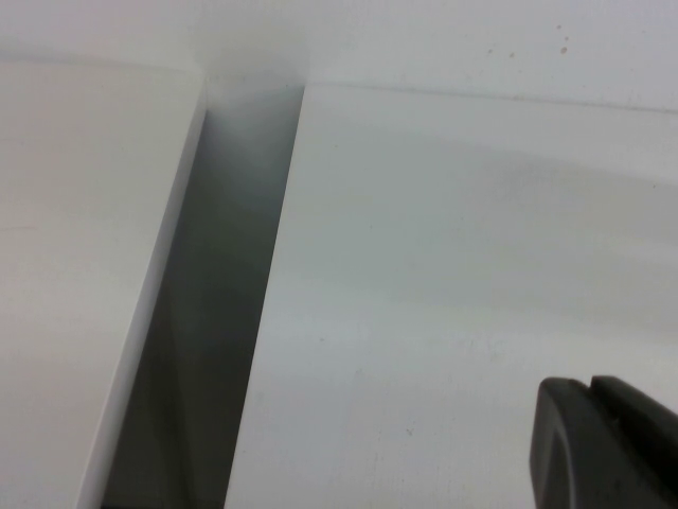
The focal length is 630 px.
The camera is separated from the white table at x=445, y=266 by 37.4 centimetres.
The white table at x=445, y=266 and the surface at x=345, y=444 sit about 13.7 centimetres from each other.
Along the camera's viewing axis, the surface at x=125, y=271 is 35.0 centimetres out.
